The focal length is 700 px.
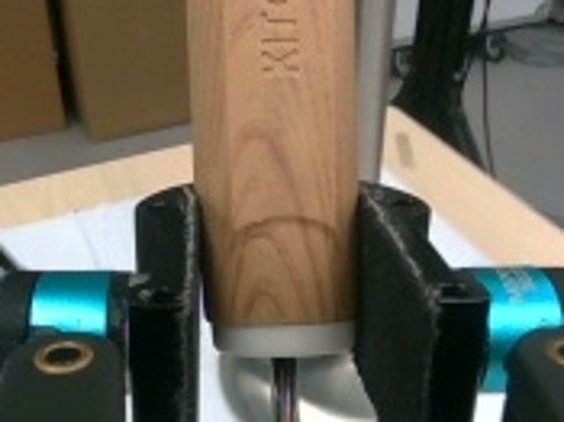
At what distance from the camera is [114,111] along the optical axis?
6.328ft

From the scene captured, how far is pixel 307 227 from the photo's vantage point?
0.312ft

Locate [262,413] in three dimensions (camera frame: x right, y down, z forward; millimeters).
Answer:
(-12, 114, 393)

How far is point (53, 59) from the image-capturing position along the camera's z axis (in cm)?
187.1

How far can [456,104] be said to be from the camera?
4.886 ft

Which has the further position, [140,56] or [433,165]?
[140,56]

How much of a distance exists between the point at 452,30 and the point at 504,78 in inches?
39.98

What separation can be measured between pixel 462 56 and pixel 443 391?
1.449 metres

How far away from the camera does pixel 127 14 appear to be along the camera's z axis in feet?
5.891

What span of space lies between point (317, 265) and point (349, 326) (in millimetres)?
11

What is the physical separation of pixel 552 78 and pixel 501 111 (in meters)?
0.312

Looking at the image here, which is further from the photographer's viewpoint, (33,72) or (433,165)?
(33,72)

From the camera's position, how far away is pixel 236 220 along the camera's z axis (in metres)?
0.096

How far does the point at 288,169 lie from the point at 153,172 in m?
0.561

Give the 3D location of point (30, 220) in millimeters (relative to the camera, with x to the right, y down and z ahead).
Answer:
(-213, 8, 572)

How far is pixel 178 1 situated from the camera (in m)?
1.841

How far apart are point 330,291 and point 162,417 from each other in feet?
0.104

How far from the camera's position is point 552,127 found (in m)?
2.084

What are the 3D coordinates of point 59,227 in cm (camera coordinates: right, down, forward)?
(-17.7, 1.3, 54.1)

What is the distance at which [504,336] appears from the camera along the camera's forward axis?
0.075 meters
